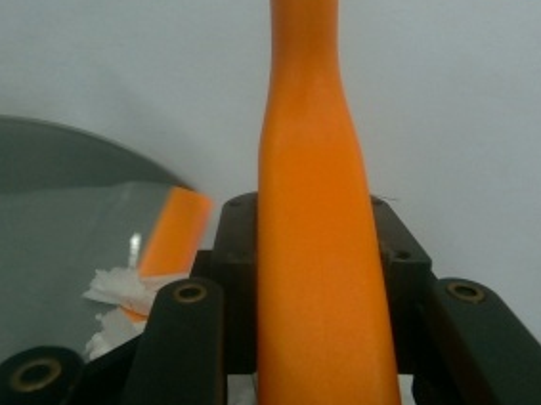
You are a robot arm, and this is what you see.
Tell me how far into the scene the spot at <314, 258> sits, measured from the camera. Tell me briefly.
About 7.6 centimeters from the camera.

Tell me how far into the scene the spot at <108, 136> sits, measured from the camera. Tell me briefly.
About 19.4 centimeters from the camera.

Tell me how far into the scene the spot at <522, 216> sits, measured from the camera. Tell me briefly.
About 16.9 centimeters from the camera.

